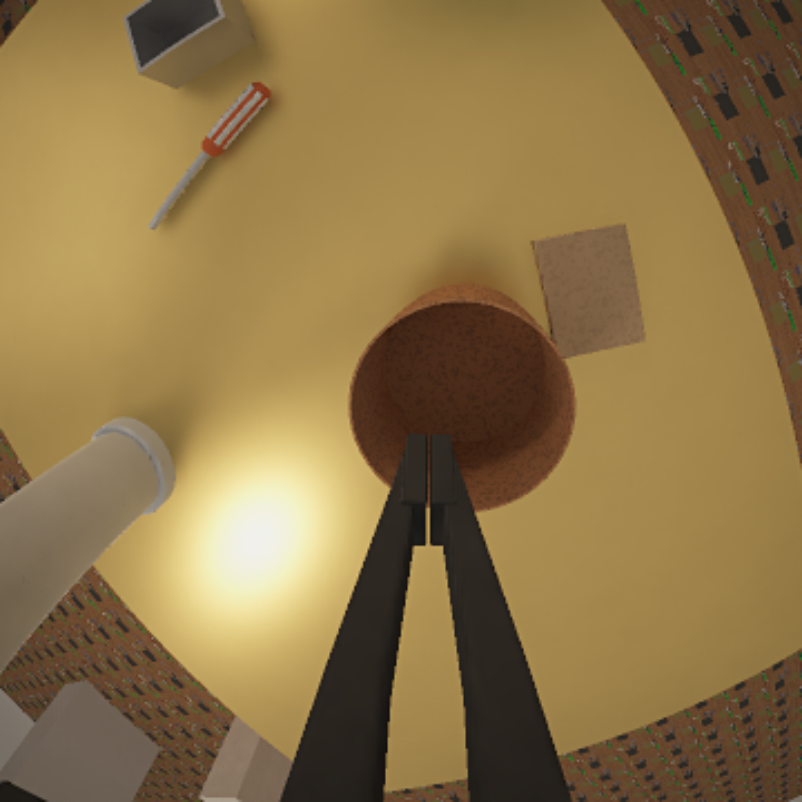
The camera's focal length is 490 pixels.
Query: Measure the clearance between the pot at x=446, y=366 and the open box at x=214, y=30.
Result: Around 23 cm
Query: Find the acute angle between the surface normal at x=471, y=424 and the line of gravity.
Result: Around 0°
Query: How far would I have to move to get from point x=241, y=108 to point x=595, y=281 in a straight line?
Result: Around 26 cm
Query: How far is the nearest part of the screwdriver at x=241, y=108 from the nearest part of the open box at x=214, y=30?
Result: Around 4 cm
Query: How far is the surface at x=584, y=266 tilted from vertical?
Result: Around 90°
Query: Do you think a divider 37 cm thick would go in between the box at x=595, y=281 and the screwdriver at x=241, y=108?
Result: No
